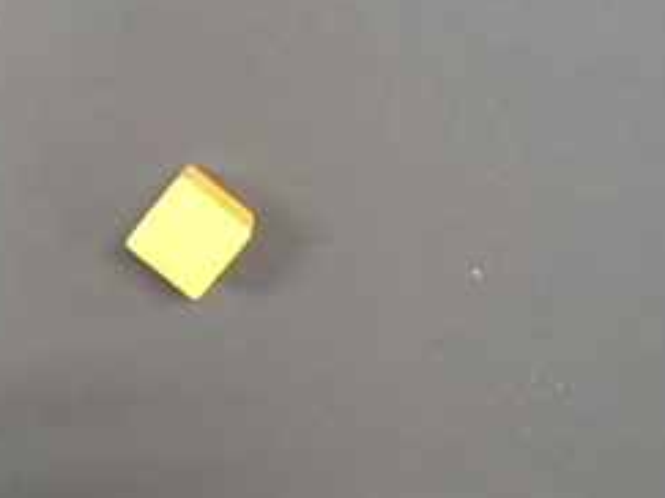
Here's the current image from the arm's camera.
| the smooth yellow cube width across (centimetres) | 5 |
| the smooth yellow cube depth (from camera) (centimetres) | 57 |
